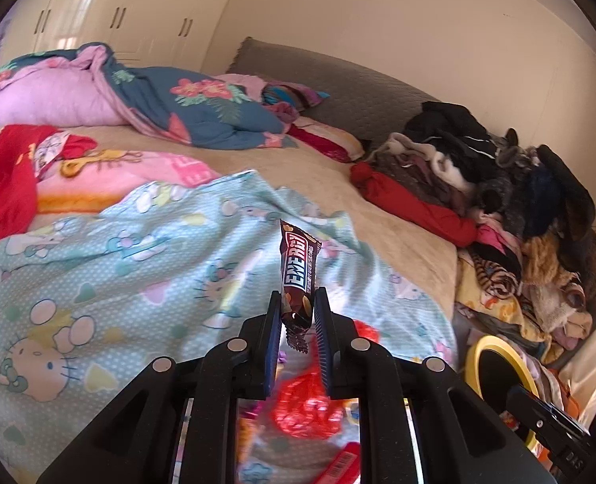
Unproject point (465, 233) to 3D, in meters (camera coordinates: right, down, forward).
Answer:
(0.635, -0.030, 0.768)

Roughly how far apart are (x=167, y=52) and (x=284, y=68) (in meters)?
1.421

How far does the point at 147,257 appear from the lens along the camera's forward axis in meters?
0.258

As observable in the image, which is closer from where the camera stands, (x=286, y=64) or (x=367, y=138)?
(x=367, y=138)

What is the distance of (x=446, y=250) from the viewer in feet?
2.294

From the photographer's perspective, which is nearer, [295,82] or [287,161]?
[287,161]

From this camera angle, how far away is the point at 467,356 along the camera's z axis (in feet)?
0.973

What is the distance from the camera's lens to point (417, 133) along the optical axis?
2.987ft

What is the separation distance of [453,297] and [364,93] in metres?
1.342

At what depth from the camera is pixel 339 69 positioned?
1337 millimetres

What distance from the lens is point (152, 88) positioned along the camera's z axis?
59.6 cm

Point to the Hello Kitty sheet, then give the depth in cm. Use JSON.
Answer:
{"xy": [97, 274], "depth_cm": 19.8}

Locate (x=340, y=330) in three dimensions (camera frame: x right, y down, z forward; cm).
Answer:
(1.6, 3.4, 9.0)

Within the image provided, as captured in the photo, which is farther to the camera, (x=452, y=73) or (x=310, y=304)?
(x=452, y=73)

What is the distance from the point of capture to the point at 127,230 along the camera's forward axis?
0.248 meters

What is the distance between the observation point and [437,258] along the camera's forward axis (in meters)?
0.612

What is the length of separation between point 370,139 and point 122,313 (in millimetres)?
1484

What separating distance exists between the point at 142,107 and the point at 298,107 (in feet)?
3.365
